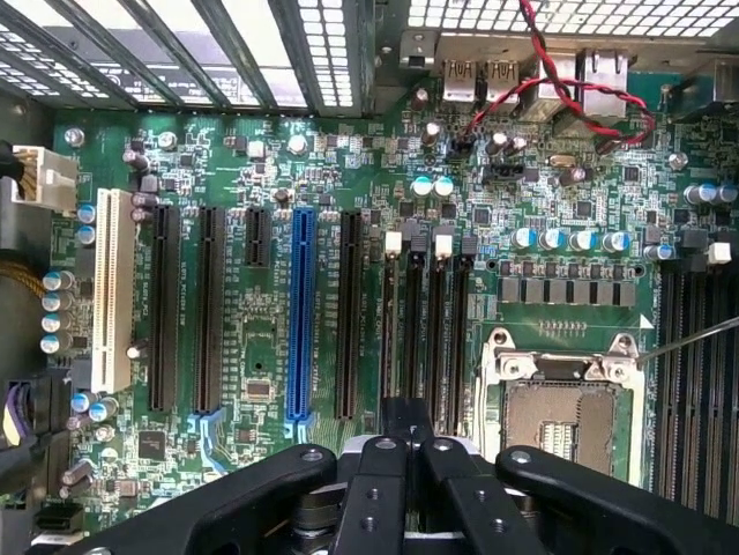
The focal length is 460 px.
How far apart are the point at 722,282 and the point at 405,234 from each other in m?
0.141

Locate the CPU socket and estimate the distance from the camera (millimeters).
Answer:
(567, 422), 202 millimeters

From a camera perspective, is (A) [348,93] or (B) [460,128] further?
(B) [460,128]

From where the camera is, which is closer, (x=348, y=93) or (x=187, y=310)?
(x=348, y=93)

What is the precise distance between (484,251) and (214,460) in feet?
0.483

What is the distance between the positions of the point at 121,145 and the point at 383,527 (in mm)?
199

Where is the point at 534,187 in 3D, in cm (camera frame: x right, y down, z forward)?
(7.4, -4.2, 20.3)

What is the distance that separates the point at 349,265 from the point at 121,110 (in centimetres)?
12.5

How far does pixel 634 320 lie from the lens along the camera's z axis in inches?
7.99

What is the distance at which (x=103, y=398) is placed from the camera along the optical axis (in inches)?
7.96

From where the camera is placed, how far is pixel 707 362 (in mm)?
202

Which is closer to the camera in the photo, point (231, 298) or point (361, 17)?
point (361, 17)

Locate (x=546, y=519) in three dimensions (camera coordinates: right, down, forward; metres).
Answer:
(0.039, 0.052, 0.099)

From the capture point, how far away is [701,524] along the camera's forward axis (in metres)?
0.078

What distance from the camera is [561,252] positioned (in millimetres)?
203

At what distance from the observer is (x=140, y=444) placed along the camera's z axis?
0.204 meters

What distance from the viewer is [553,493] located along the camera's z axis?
94 millimetres

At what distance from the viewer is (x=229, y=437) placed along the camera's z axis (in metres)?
0.205
